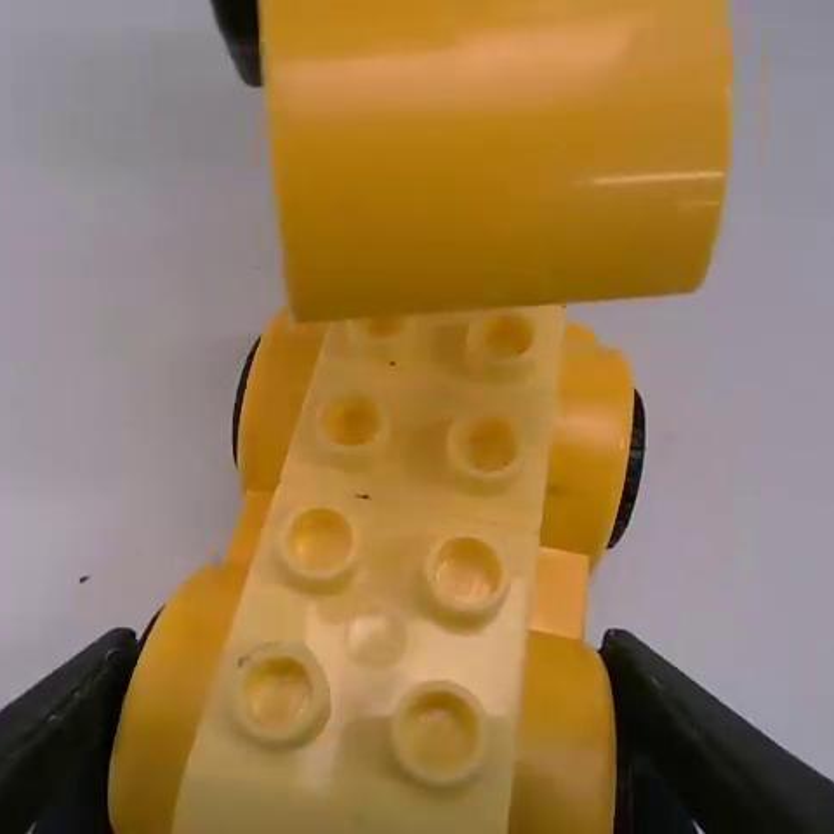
| horizontal and vertical fingertip correction for the yellow block seen at (480, 152) | Right 1 centimeter; up 7 centimeters |
